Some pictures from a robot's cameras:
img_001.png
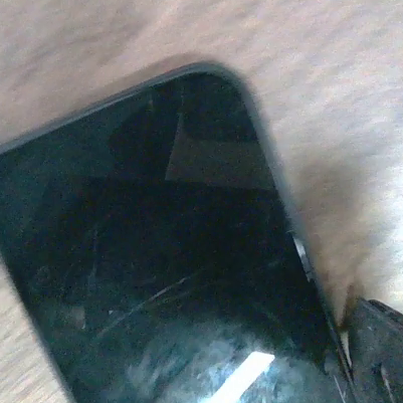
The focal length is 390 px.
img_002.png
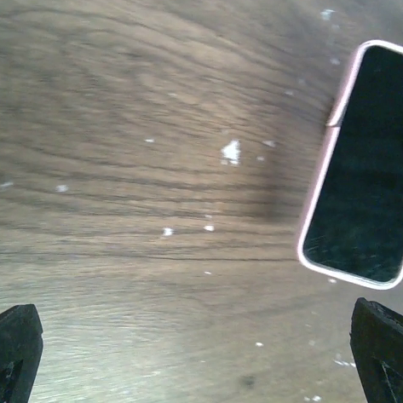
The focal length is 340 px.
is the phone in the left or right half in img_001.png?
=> left
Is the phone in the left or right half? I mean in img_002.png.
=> right
